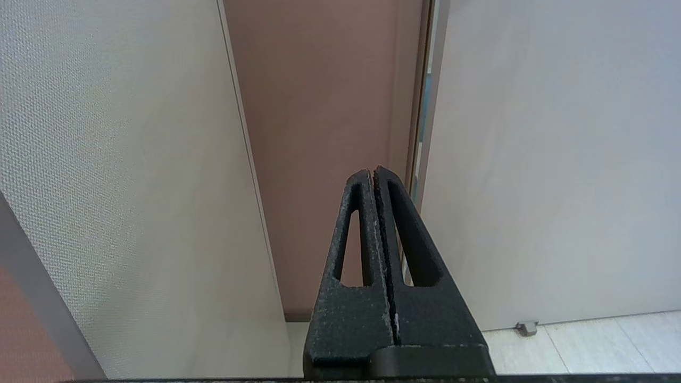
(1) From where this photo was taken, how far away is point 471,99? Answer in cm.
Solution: Around 52.3 centimeters.
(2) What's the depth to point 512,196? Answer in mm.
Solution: Approximately 625 millimeters.
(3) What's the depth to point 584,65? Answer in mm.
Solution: Its depth is about 495 millimeters.
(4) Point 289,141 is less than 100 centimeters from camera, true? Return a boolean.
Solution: true
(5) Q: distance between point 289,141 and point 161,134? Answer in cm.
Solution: I'd say 38.6 centimeters.
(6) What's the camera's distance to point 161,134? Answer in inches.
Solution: Roughly 11.0 inches from the viewpoint.
